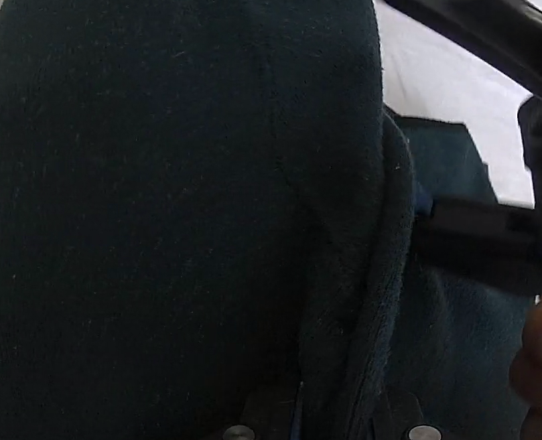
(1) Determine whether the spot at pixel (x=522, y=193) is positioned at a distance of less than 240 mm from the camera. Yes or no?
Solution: No
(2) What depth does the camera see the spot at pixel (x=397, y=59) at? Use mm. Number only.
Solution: 410
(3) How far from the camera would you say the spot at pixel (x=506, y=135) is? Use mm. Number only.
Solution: 510
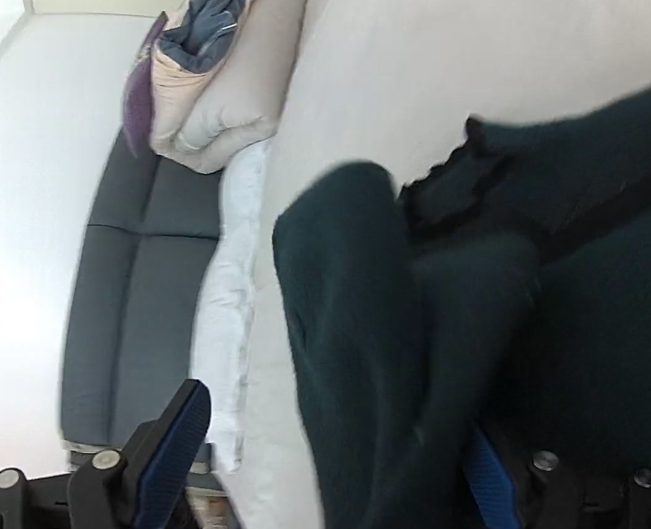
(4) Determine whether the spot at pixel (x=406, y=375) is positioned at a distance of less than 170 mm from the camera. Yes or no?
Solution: Yes
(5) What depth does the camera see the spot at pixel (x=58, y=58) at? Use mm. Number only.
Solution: 2013
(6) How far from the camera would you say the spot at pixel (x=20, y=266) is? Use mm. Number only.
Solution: 1596
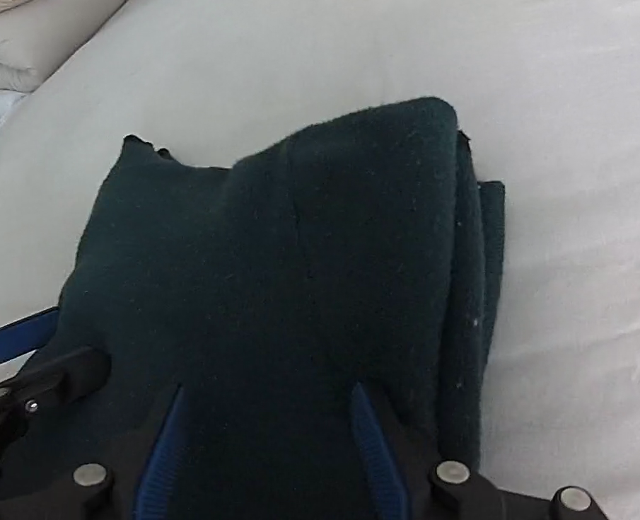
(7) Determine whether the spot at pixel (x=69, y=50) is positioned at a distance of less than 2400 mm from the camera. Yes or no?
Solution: Yes
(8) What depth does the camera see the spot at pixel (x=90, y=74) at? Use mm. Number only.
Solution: 662
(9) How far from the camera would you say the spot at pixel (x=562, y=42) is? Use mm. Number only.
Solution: 208
